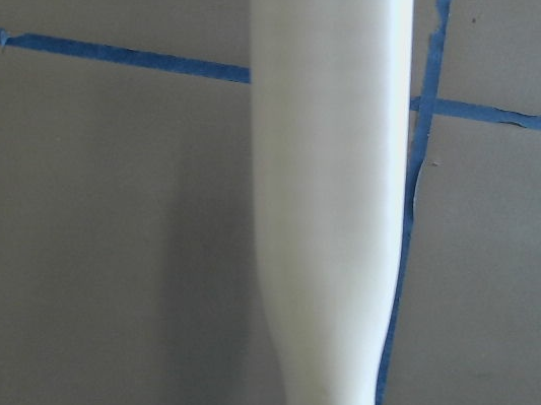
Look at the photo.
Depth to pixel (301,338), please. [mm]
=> 121 mm.
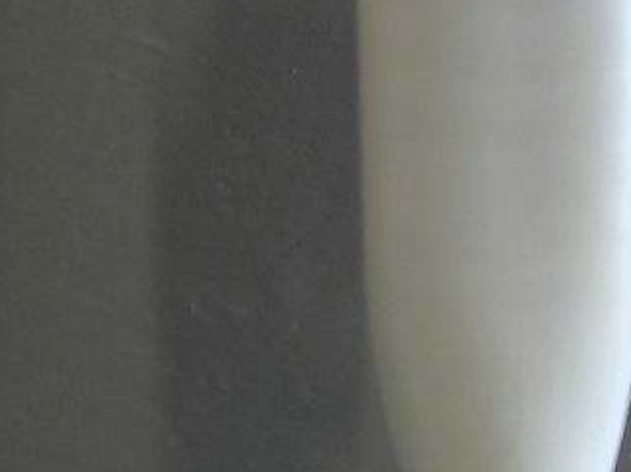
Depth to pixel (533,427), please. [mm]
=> 110 mm.
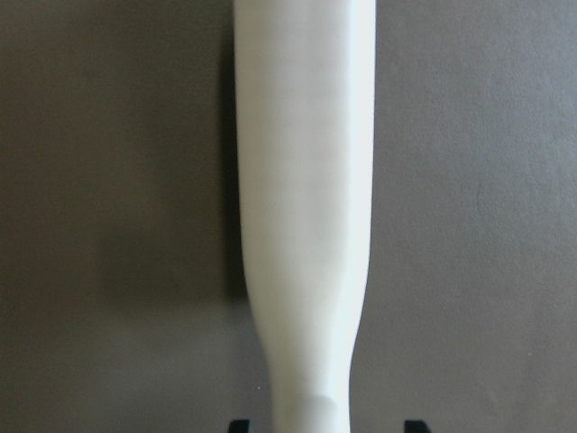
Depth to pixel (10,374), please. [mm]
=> 179 mm.
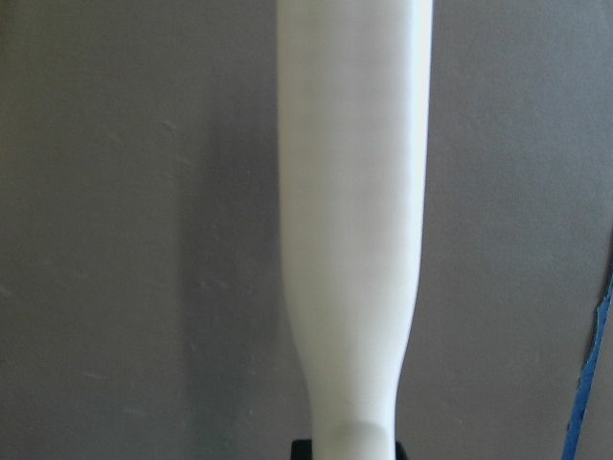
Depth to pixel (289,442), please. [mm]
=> 293 mm.
